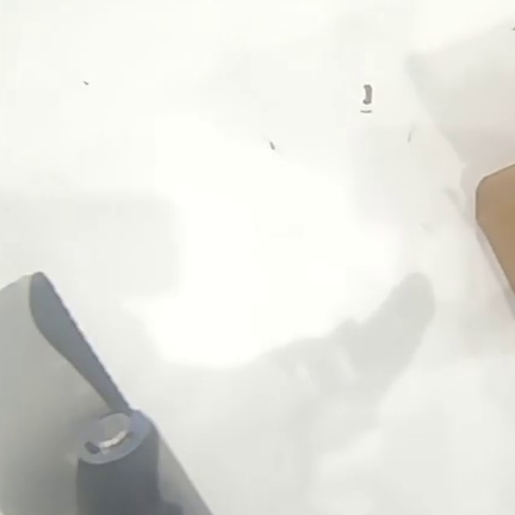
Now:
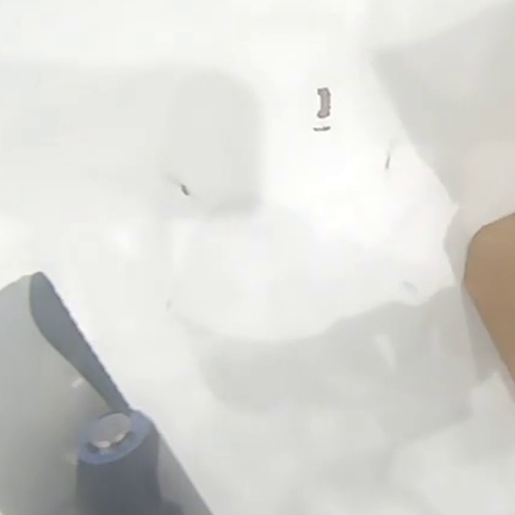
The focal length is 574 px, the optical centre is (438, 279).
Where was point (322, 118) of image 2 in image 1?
[366, 104]
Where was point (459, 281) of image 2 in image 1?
[470, 219]
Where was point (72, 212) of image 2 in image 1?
[193, 151]
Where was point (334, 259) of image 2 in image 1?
[376, 199]
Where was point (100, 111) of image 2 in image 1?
[219, 82]
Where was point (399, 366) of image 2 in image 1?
[422, 283]
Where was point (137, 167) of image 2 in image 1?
[242, 123]
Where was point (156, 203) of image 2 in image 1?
[253, 149]
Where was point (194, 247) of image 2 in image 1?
[278, 182]
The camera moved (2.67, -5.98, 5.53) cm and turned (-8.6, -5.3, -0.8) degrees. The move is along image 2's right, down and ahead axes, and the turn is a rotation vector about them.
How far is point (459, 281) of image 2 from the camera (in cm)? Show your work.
Same point in image 1: (470, 219)
Lens distortion: small
With the camera's turn undone = (470, 219) rotated by (8.6, 5.3, 0.8) degrees = (527, 130)
Disparity in y = 130 - 281 = -151 px
Pixels from centre = 130 - 279 = -149 px
Depth = (focal length * move down - pixels from centre * move ahead) / disparity = (574 * (-5.98) - (-149) * 5.53) / (-151) = (-3432.52 - (-823.97)) / (-151) = -2608.55 / (-151) = 17.3 cm
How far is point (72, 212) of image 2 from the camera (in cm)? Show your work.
Same point in image 1: (193, 151)
Lens distortion: too large to triangulate
Estimated depth: about 14.5 cm
